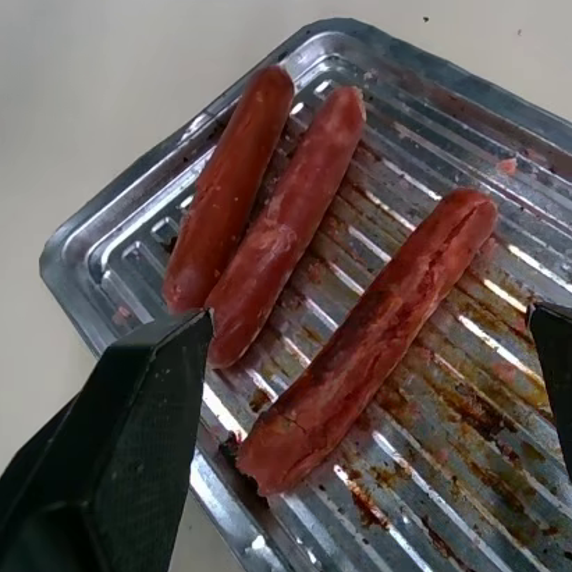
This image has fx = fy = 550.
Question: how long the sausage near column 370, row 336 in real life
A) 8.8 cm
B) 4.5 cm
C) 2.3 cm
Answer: A

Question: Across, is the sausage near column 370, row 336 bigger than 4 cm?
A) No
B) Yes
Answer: A

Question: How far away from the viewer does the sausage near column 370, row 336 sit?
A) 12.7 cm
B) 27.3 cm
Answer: A

